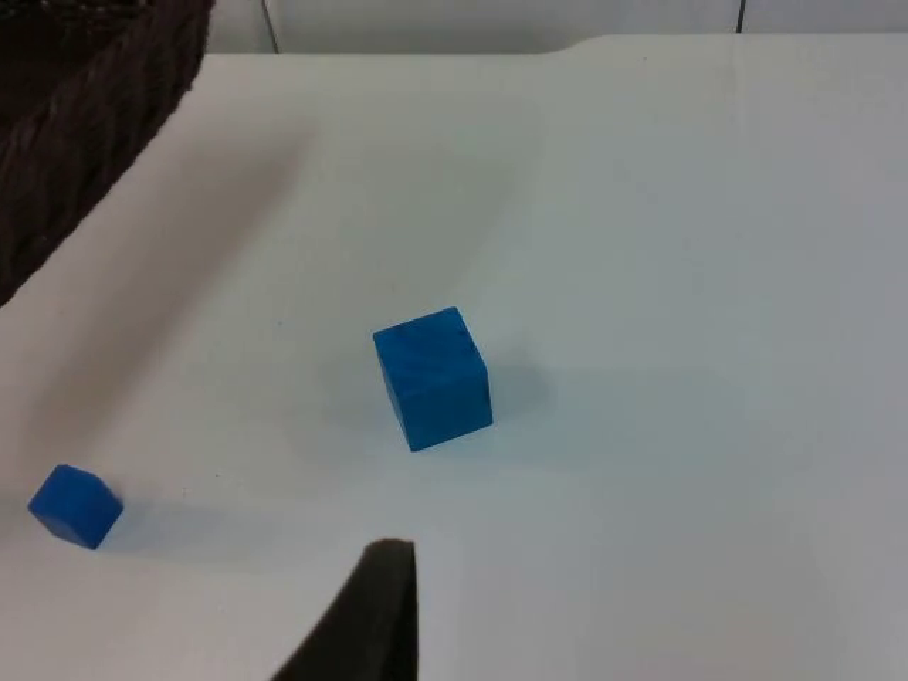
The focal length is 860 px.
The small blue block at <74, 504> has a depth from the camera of 44 centimeters.
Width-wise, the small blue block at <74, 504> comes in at 4 centimeters.
